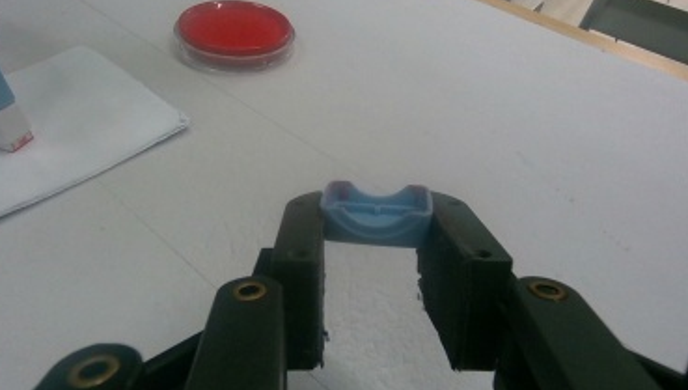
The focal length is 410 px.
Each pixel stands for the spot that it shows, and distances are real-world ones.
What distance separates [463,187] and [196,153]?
0.454 feet

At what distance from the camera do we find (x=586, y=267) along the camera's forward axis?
188 mm

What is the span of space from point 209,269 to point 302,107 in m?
0.122

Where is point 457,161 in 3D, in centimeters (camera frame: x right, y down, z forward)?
(6.4, -1.9, 22.9)

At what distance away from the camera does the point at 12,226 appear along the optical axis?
159 mm

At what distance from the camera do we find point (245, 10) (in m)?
0.292

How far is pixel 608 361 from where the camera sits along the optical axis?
0.174 feet

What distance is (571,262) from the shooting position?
0.189m

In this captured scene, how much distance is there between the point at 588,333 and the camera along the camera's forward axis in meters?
0.058

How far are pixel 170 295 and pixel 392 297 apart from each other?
8.5 centimetres

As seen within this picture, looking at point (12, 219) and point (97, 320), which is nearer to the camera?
point (97, 320)

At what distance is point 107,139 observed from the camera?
199mm

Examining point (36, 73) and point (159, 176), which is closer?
point (159, 176)

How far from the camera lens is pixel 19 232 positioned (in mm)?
158

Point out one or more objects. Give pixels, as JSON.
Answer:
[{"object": "small blue cap", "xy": [375, 213]}]

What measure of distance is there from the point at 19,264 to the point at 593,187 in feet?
0.910

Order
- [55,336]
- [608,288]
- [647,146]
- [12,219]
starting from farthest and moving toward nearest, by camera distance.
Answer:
[647,146], [608,288], [12,219], [55,336]

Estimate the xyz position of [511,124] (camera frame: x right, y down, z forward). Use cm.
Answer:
(10.8, -4.6, 26.3)
